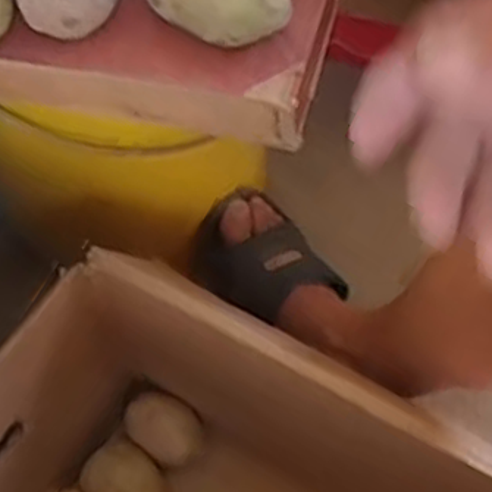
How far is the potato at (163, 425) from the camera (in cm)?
80.0
